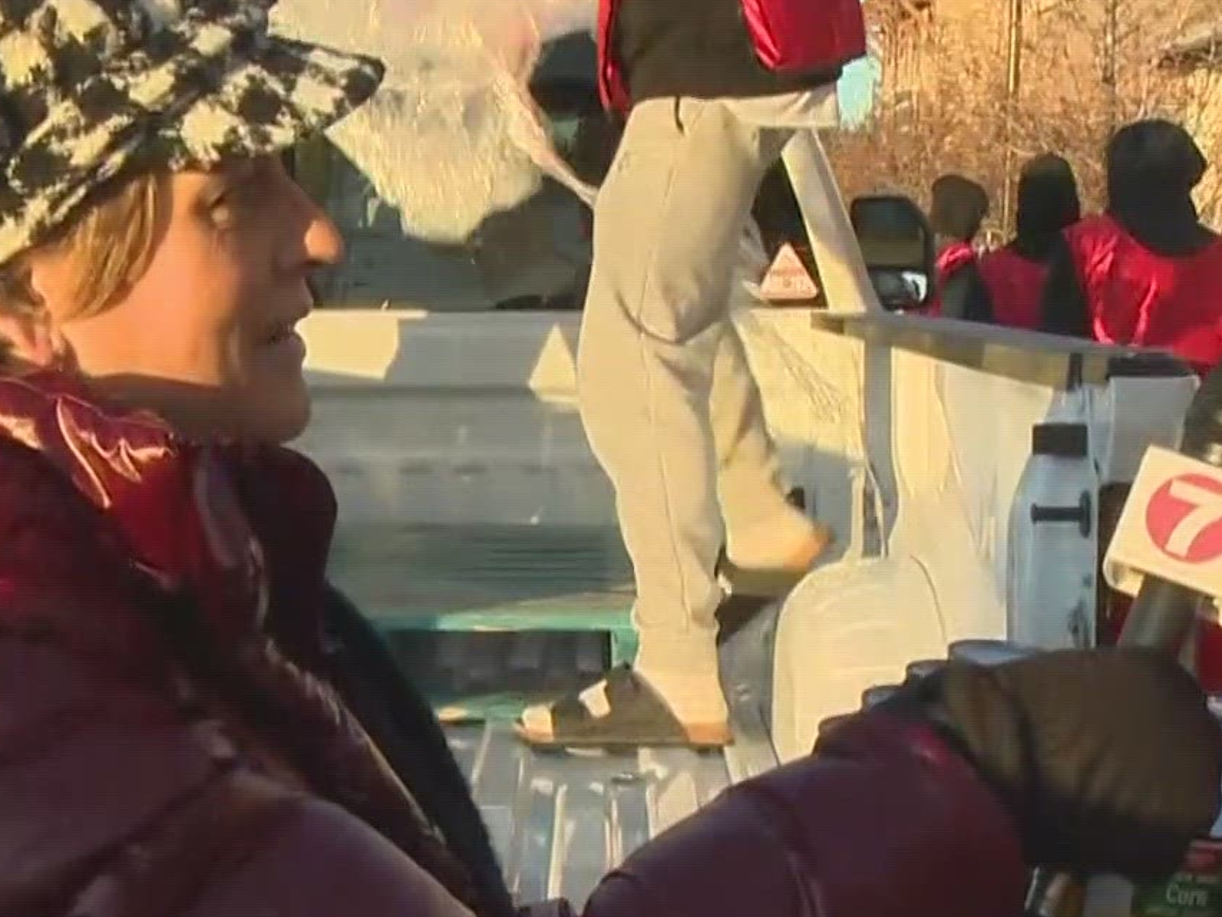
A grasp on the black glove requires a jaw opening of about 0.10 m.
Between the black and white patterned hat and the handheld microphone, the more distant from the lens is the handheld microphone.
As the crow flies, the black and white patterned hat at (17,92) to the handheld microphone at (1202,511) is 0.58 m.
